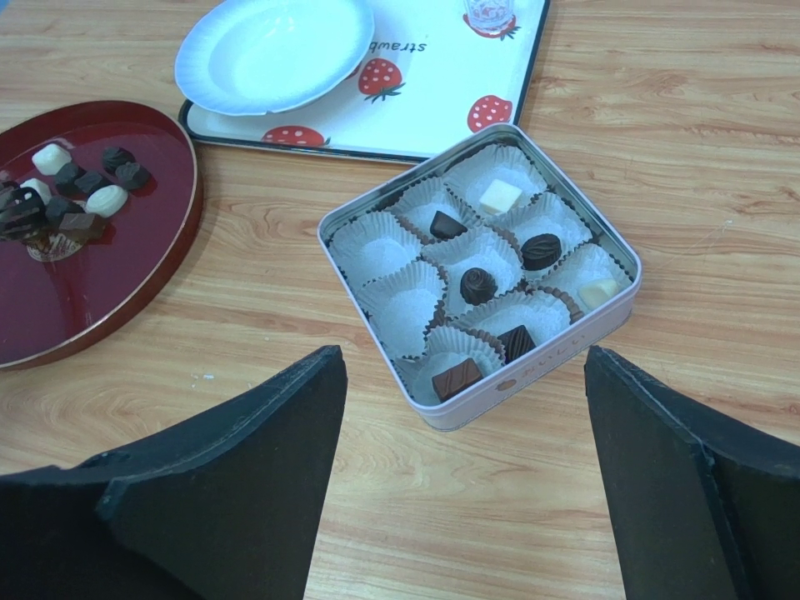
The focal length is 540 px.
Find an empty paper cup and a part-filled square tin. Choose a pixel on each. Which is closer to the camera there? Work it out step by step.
Empty paper cup: at (372, 243), depth ≈ 44.3 cm
Part-filled square tin: at (528, 365), depth ≈ 35.6 cm
Depths: 35.6 < 44.3
Closer to the camera: part-filled square tin
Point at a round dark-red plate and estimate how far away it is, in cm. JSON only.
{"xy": [16, 301], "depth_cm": 48.8}
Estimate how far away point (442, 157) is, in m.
0.43
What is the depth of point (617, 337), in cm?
40.1
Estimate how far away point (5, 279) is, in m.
0.50
